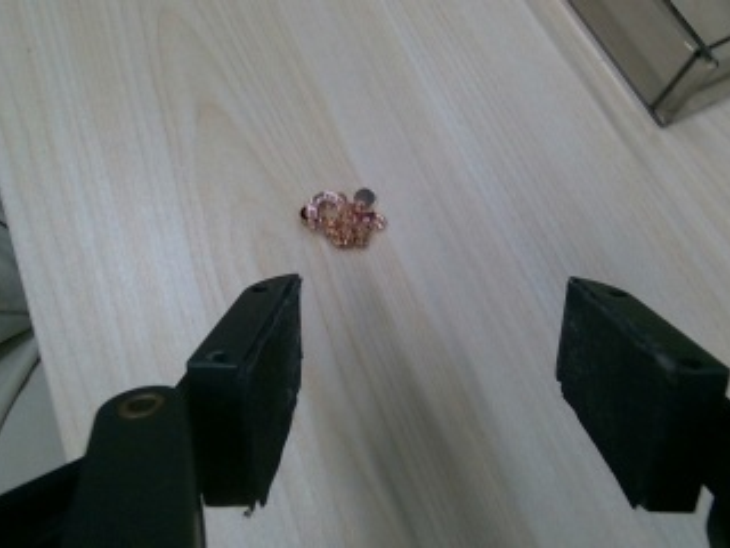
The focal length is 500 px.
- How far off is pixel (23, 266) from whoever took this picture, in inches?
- The depth is 6.0 in.
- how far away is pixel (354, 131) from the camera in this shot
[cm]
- Maybe 16.1 cm.
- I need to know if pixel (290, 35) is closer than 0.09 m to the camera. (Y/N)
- N.
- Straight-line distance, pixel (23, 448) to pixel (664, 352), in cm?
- Roughly 26.6 cm.
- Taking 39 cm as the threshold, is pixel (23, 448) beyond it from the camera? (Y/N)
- N.
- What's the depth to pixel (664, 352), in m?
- Approximately 0.068 m.
